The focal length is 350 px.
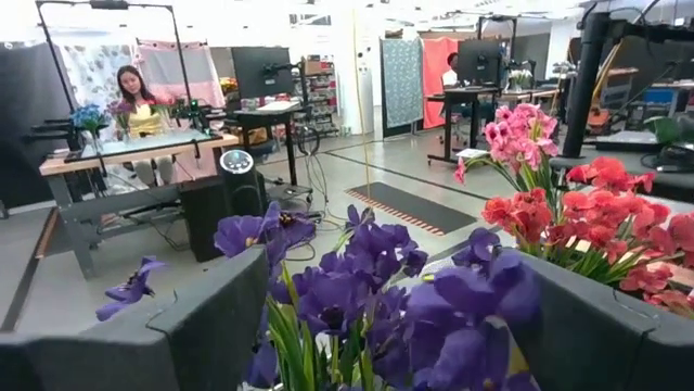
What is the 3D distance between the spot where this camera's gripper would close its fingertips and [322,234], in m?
2.882

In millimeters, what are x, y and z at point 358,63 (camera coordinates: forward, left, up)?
(5382, -126, 2074)

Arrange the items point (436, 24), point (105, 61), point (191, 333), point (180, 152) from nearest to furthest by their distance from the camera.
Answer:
point (191, 333) → point (180, 152) → point (105, 61) → point (436, 24)

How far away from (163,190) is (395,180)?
2.435m

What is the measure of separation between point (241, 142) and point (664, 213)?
3.443 meters

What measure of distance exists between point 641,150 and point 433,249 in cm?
169.7

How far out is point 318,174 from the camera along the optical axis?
14.565 feet

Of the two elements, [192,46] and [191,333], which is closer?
[191,333]

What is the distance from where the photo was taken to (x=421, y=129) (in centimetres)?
607.4

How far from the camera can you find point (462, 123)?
16.135ft

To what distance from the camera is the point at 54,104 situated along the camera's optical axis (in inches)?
107.40

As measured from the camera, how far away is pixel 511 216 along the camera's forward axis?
1.115 ft

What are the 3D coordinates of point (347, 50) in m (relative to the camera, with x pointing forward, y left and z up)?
(5.410, 0.040, 2.288)

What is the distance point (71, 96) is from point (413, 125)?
4.563m

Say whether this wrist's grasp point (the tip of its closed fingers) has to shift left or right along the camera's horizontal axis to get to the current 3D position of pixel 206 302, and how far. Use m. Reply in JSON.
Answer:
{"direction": "left", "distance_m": 0.038}

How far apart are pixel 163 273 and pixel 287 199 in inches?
55.67

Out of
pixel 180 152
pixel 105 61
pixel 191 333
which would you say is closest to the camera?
pixel 191 333

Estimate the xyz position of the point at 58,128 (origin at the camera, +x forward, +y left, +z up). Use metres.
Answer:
(2.488, 2.093, 0.502)

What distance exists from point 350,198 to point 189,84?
6.155 feet

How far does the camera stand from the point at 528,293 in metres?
0.087

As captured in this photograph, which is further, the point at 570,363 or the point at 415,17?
the point at 415,17

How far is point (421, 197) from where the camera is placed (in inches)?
140.93

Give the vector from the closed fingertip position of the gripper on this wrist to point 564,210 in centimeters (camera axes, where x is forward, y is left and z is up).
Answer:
(22.1, -19.3, 0.8)

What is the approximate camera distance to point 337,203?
139.03 inches

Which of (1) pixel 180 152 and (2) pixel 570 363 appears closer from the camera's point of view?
(2) pixel 570 363

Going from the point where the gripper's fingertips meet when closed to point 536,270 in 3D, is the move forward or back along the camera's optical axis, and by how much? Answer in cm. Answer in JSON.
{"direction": "back", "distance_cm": 2.4}

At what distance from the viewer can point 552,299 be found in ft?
0.258
